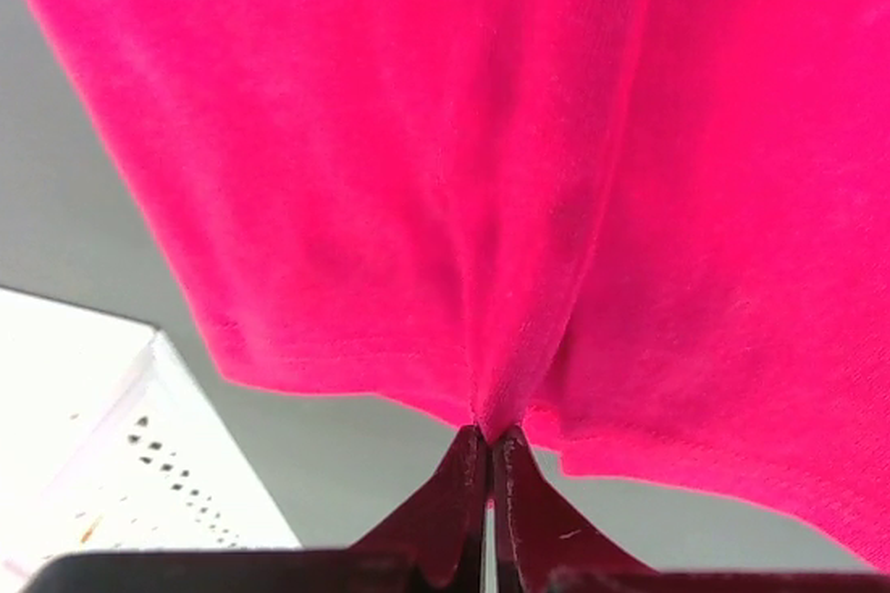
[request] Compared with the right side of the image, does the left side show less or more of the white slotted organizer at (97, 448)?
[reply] More
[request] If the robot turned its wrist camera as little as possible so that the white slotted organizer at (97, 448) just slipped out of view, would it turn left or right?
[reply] Right
